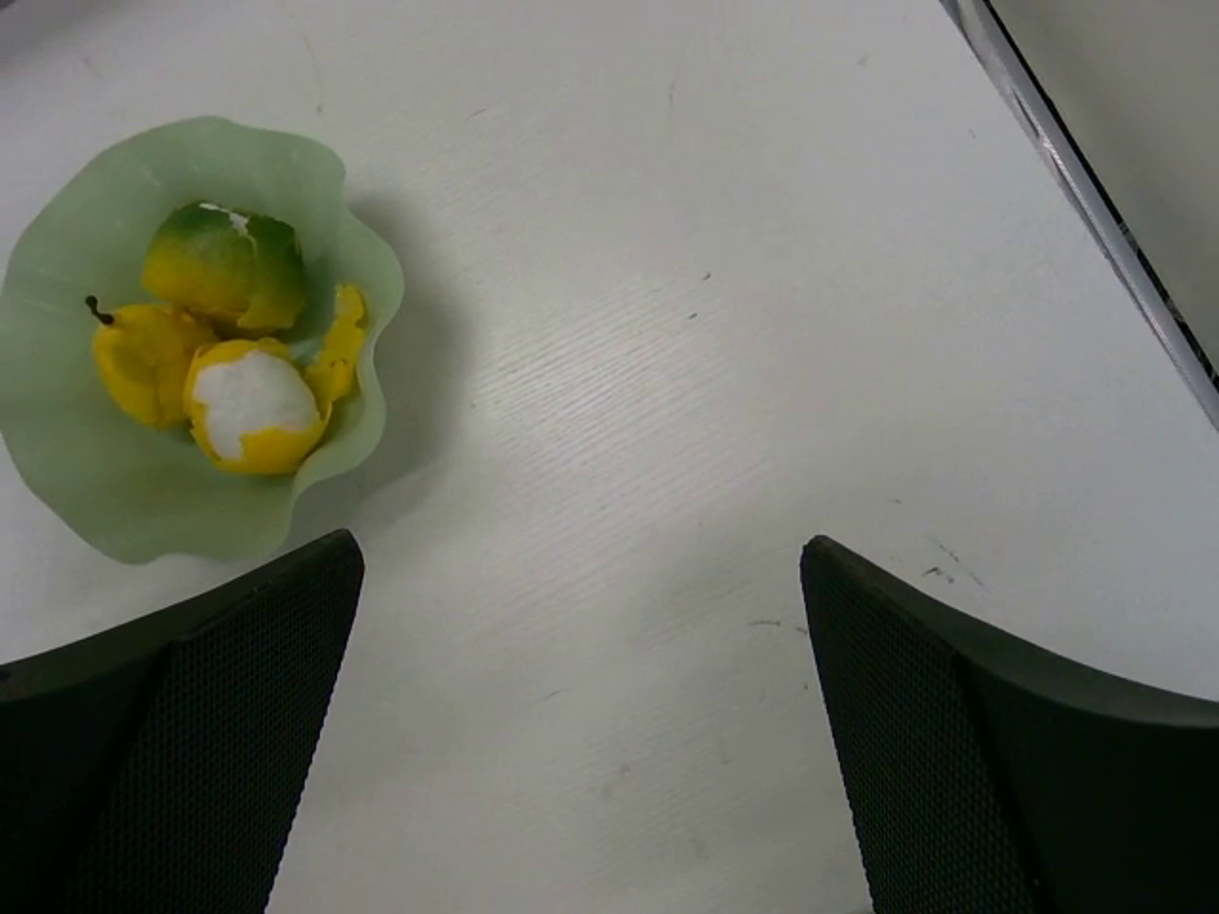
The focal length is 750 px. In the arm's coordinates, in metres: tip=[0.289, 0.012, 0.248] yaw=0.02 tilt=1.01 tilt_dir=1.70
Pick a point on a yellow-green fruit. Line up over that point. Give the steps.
Yellow-green fruit: pixel (221, 261)
Going straight down, the gripper lands at: (676, 551)
Offset right in the picture ≈ -0.217 m
Offset up in the picture ≈ 0.140 m
Picture right, in the arm's axes = (cos(yaw), sin(yaw)) = (cos(0.02), sin(0.02)) = (1.000, 0.020)
Picture up, in the arm's axes = (-sin(yaw), cos(yaw)) = (-0.020, 1.000)
Move = offset right × picture right + offset up × picture up = -0.217 × (1.000, 0.020) + 0.140 × (-0.020, 1.000) = (-0.220, 0.136) m
Goal = tip + move = (0.289, 0.012) + (-0.220, 0.136) = (0.069, 0.148) m
Length of the move = √((-0.220)² + 0.136²) = 0.259 m
Lined up before moving (within 0.02 m)? 0.259 ≥ 0.02, so no
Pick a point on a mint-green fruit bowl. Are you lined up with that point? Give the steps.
Mint-green fruit bowl: pixel (134, 486)
Going straight down, the gripper lands at: (676, 551)
Offset right in the picture ≈ -0.280 m
Offset up in the picture ≈ 0.032 m
Picture right, in the arm's axes = (cos(yaw), sin(yaw)) = (cos(0.02), sin(0.02)) = (1.000, 0.020)
Picture up, in the arm's axes = (-sin(yaw), cos(yaw)) = (-0.020, 1.000)
Move = offset right × picture right + offset up × picture up = -0.280 × (1.000, 0.020) + 0.032 × (-0.020, 1.000) = (-0.281, 0.026) m
Goal = tip + move = (0.289, 0.012) + (-0.281, 0.026) = (0.008, 0.038) m
Length of the move = √((-0.281)² + 0.026²) = 0.282 m
Lined up (within 0.02 m)? 0.282 ≥ 0.02, so no
